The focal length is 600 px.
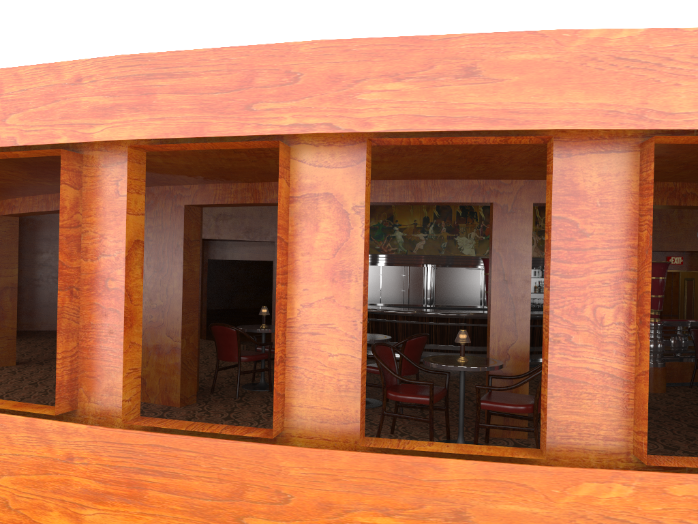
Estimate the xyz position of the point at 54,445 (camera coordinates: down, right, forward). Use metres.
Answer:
(0.92, -1.56, 3.20)

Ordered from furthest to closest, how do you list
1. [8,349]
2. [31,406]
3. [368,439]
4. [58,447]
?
1. [8,349]
2. [31,406]
3. [58,447]
4. [368,439]

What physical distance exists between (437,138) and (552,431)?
1.47m

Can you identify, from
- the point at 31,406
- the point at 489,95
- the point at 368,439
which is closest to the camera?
the point at 489,95

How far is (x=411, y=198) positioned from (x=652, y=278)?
12.8 feet

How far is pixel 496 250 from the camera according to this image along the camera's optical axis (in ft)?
17.3

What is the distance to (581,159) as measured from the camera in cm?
283

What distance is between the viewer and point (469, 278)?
1499cm

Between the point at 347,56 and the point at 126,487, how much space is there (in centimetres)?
237

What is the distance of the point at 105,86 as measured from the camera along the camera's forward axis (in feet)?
10.2

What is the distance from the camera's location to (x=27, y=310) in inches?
498

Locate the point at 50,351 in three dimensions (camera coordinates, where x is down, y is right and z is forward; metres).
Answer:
(1.31, -4.81, 9.73)

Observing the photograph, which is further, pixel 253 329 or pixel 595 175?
pixel 253 329

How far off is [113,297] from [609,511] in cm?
269

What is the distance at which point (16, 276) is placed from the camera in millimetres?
8366

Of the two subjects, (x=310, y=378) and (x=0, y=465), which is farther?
(x=0, y=465)

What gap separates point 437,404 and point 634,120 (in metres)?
4.48

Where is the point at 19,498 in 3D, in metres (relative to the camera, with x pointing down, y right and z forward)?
(1.23, -1.78, 3.27)

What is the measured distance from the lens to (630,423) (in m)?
2.80

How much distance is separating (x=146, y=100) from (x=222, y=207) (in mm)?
10914

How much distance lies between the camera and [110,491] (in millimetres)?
3076

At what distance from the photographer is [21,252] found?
41.4 ft

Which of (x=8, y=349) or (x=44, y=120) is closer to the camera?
(x=44, y=120)
